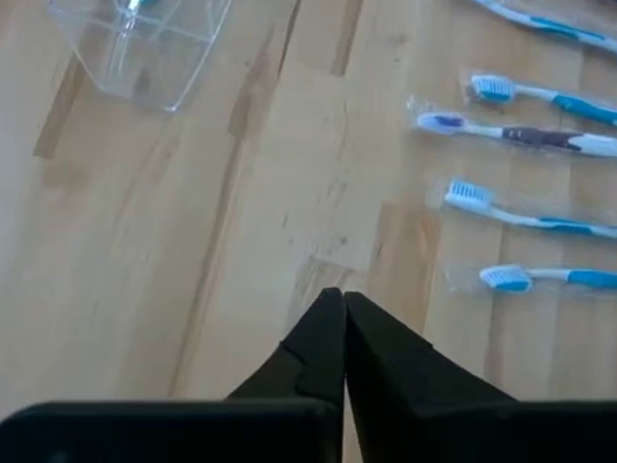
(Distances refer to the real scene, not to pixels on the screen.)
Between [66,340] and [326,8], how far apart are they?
0.28m

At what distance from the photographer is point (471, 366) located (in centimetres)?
29.1

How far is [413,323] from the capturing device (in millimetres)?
290

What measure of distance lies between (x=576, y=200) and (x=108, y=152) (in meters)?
0.33

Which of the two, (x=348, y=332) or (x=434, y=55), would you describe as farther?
(x=434, y=55)

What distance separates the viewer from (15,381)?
24.6 centimetres

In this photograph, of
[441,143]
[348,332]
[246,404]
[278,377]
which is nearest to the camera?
[246,404]

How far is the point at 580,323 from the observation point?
0.31 meters

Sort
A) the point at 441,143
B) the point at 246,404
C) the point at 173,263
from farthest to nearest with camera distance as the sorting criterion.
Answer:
the point at 441,143, the point at 173,263, the point at 246,404

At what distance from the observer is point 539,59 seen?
1.134 ft

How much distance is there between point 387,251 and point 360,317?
0.691ft

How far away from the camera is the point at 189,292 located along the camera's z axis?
0.889ft

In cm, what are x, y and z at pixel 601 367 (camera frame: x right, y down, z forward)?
(20.2, 9.4, 30.5)

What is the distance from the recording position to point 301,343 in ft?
0.25

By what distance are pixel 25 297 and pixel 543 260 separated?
1.103 ft

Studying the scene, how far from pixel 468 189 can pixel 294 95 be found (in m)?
0.14

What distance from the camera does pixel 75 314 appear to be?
0.26 meters

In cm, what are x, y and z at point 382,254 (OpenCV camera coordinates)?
(4.9, 1.5, 29.6)

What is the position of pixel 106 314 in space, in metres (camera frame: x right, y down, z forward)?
(-0.120, 0.049, 0.261)

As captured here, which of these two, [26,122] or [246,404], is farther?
[26,122]

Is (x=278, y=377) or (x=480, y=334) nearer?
(x=278, y=377)

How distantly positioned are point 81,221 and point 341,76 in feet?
0.65

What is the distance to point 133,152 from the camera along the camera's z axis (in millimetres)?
281
